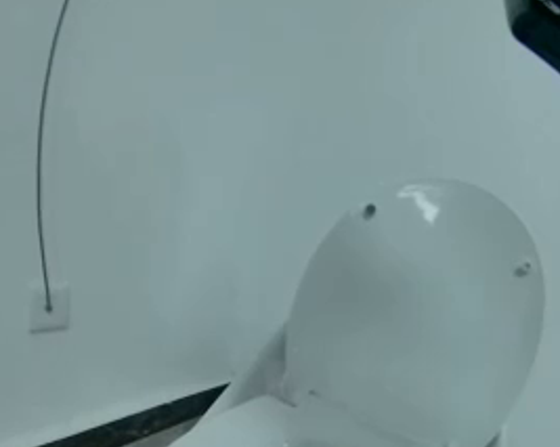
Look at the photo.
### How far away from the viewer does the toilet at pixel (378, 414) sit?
The camera is 39.3 cm from the toilet at pixel (378, 414).

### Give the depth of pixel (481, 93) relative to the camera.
Roughly 70.6 cm.

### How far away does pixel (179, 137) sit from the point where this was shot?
Maybe 84.8 cm.

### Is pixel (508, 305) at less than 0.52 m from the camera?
yes

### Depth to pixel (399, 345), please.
Somewhere near 41.5 cm.

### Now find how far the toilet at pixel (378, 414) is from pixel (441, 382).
My estimate is 10.9 cm.

